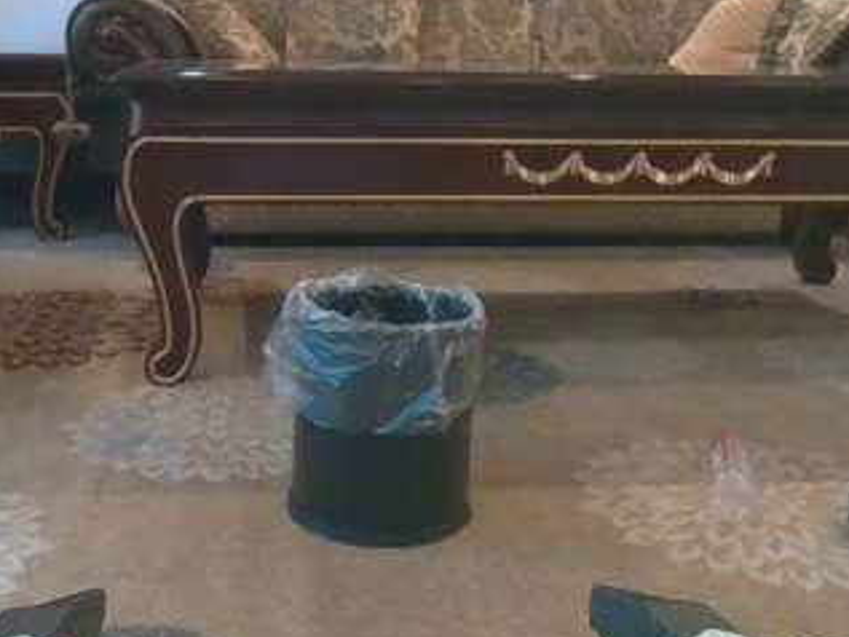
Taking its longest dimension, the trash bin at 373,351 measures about 33 cm.
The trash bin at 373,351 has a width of 20 cm.
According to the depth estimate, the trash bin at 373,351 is 116 cm from the camera.
